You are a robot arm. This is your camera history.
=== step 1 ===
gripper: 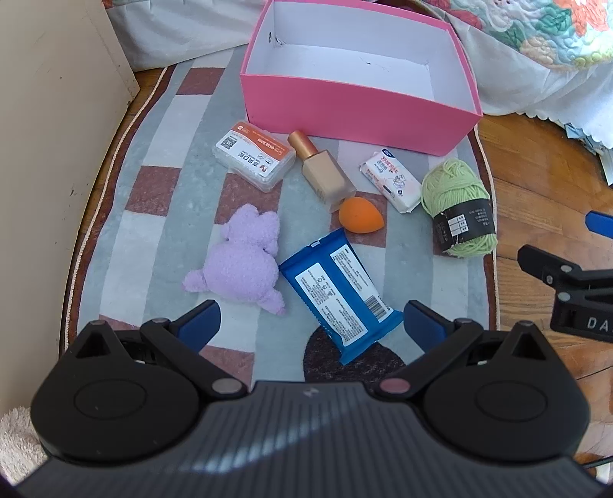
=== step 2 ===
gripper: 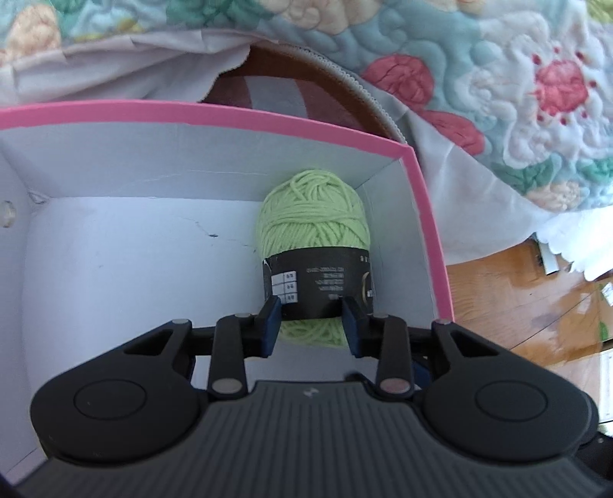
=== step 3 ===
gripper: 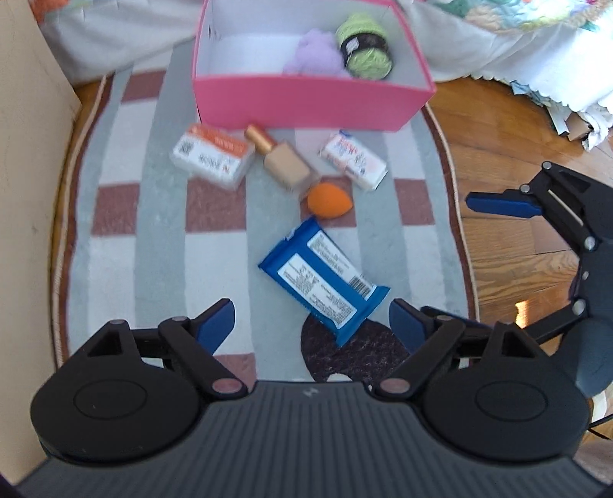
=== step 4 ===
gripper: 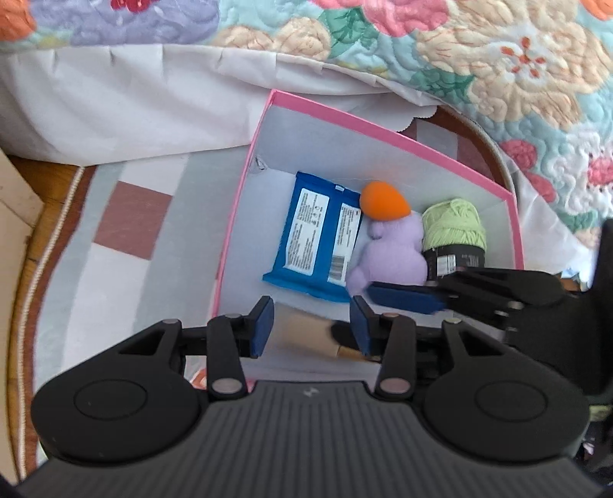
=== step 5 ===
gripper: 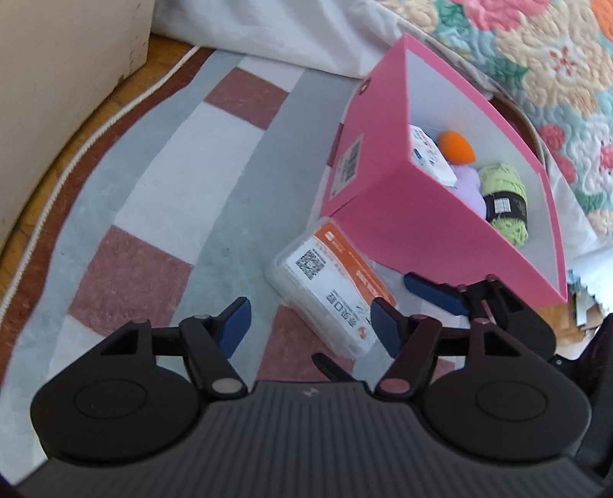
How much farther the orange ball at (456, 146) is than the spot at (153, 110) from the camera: 106 millimeters.
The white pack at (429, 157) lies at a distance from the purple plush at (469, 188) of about 86 millimeters.
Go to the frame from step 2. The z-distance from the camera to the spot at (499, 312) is 383 millimeters.
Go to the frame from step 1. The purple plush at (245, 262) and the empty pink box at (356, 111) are 209 millimeters apart.
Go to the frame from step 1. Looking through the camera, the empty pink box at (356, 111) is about 307 millimeters away.
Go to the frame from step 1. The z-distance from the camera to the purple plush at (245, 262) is 274 millimeters.
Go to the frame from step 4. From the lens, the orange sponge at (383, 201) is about 276 millimeters away.
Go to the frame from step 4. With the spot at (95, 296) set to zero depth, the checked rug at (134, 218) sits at 37 millimeters.
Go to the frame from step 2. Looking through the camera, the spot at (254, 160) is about 173 millimeters away.
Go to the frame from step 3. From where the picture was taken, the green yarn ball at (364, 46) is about 336 millimeters away.
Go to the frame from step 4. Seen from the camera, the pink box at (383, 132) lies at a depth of 227 millimeters.
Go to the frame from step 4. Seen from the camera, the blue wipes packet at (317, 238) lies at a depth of 268 millimeters.
